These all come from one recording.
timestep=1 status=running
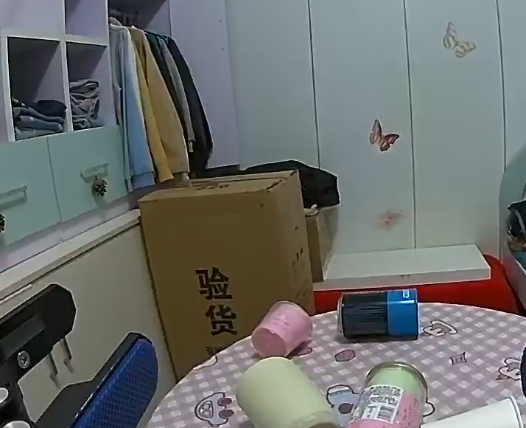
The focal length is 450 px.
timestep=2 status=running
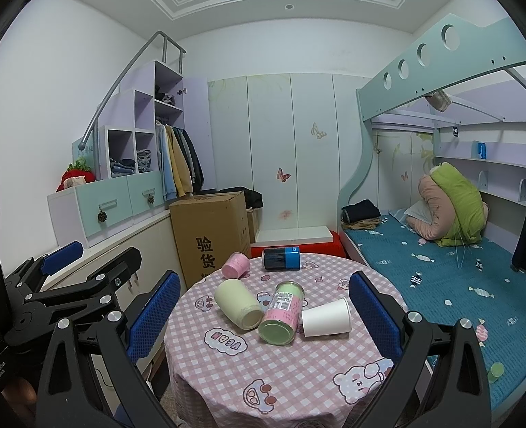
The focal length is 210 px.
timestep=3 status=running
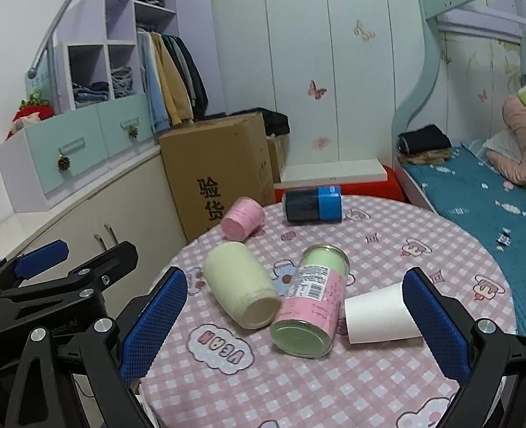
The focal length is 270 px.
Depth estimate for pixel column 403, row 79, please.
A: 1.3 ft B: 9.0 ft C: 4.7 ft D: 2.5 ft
C
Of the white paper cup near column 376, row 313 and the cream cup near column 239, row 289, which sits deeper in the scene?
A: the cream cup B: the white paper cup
A
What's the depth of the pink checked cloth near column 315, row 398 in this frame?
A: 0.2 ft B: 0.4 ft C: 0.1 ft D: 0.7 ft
D
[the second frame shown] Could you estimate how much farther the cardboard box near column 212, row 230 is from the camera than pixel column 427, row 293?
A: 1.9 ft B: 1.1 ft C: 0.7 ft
A
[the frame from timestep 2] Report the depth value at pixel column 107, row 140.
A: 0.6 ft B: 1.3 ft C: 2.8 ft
C
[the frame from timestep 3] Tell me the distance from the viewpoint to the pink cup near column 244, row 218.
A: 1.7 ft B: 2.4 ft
A
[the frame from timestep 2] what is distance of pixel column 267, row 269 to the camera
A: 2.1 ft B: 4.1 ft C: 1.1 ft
A
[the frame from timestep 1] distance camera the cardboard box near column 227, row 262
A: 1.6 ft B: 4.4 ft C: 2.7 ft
B
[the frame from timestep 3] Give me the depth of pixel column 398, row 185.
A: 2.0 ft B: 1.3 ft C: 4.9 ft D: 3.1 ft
C
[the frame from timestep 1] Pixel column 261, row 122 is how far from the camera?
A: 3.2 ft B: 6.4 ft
B
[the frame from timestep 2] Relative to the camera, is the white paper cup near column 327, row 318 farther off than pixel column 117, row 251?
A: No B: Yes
A
